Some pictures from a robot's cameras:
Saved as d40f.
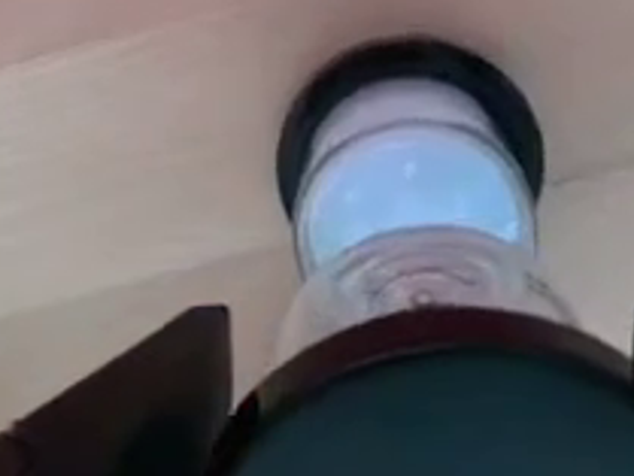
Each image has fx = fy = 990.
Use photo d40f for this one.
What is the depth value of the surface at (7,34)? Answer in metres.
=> 0.169 meters
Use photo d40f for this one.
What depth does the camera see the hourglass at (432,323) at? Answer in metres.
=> 0.083 meters
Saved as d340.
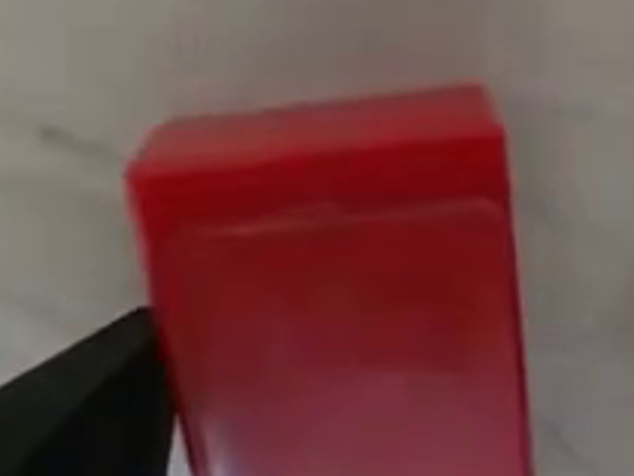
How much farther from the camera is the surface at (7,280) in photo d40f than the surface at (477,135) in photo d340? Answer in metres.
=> 0.105 meters
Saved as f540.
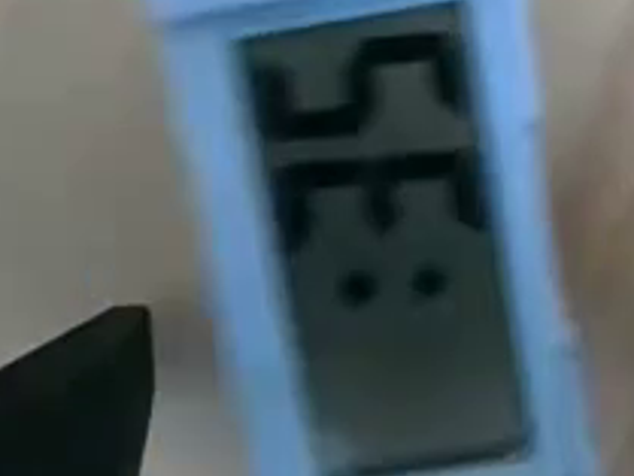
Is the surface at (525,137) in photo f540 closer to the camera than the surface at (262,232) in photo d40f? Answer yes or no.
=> yes
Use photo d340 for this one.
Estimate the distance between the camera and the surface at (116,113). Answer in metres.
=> 0.102 meters
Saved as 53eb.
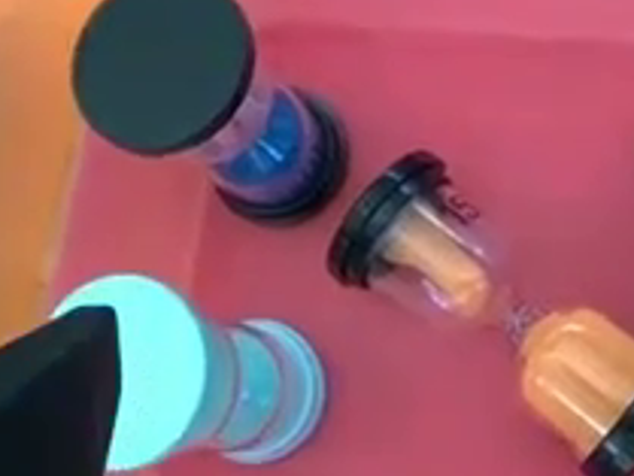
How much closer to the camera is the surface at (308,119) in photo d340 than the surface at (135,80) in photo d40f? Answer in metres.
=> 0.076 meters
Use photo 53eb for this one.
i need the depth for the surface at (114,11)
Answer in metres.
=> 0.243 meters
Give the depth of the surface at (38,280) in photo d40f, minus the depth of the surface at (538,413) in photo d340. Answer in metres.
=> 0.076 meters
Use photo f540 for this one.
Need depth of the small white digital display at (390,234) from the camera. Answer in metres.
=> 0.095 meters
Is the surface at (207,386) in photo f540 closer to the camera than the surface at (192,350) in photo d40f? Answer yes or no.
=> no
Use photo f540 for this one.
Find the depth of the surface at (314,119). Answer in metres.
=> 0.092 meters
